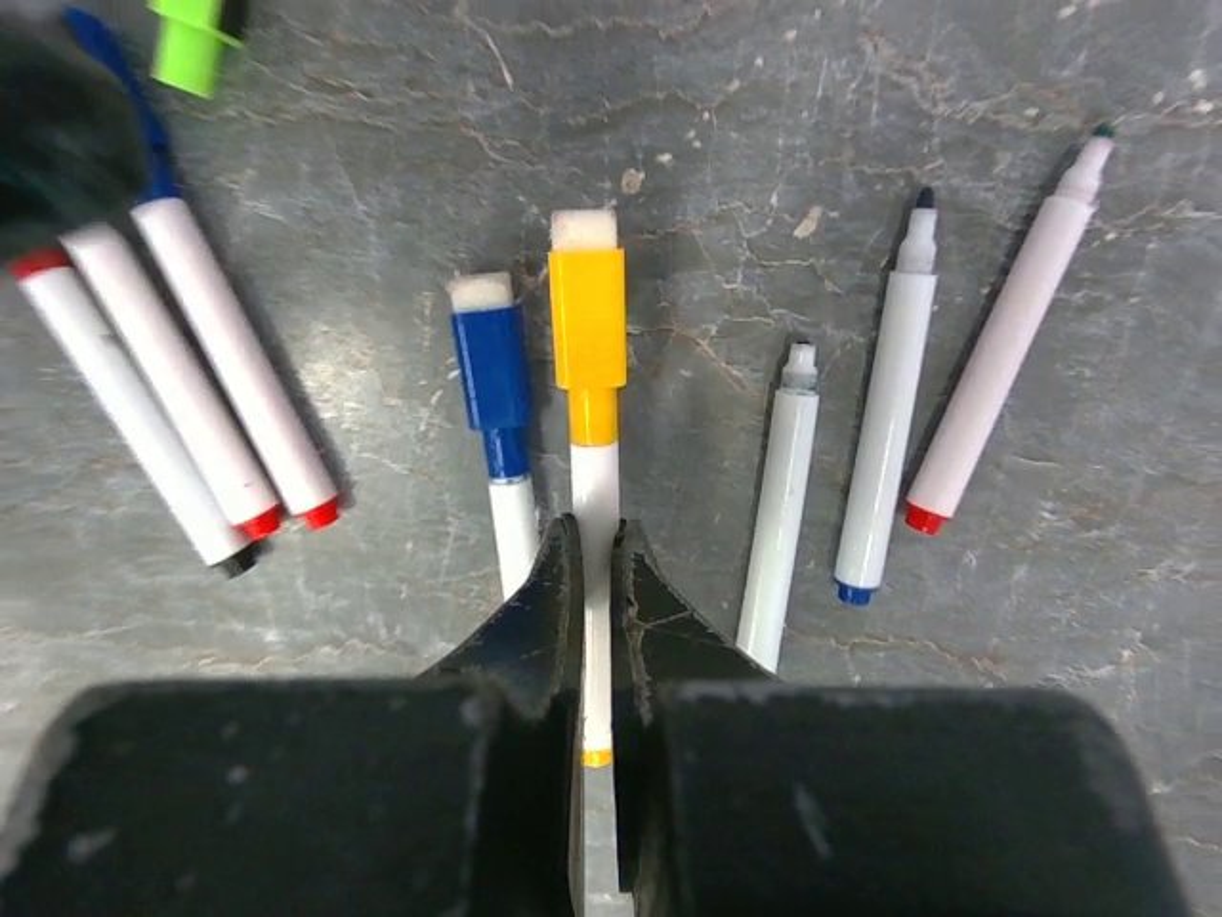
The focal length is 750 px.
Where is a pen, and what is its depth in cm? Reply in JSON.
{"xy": [1062, 218], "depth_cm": 14.3}
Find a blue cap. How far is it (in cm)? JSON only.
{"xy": [90, 33], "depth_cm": 13.4}
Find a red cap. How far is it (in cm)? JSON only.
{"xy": [923, 520], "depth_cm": 15.8}
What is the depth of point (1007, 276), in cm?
15.2
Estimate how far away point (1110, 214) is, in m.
0.150
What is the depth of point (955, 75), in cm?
14.3
